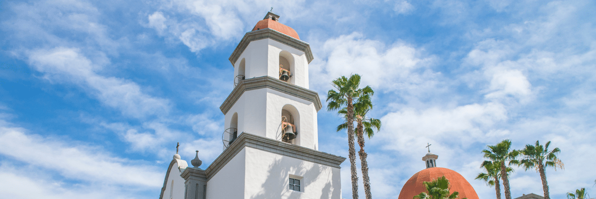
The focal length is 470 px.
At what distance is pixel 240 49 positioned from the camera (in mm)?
19641

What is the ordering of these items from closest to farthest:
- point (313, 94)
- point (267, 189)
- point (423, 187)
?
point (267, 189), point (313, 94), point (423, 187)

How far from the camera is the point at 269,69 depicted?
18.1 m

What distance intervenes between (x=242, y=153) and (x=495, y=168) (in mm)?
19673

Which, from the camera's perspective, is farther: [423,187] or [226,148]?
[423,187]

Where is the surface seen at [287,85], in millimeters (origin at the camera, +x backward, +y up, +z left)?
(-17719, 513, 401)

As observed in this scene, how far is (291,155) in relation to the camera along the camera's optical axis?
16.5 meters

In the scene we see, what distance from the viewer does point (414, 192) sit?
110 feet

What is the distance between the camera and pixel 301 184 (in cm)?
1633

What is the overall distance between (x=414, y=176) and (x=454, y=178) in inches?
114

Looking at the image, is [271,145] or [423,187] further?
[423,187]

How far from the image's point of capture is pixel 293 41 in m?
19.2

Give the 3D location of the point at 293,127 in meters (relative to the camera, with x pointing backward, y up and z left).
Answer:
(-17.64, -1.05, 0.16)

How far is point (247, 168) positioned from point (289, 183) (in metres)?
1.72

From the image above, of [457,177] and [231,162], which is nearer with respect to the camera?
[231,162]

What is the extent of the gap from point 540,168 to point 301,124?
17442mm

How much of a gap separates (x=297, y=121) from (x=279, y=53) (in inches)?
119

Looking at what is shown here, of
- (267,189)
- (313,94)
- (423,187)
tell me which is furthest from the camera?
(423,187)

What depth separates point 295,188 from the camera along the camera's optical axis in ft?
53.1

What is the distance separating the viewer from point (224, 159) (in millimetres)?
17031

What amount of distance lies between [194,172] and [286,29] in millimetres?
6991

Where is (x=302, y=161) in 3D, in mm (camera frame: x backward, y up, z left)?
(-16688, -2185, -167)

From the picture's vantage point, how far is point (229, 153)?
54.7ft
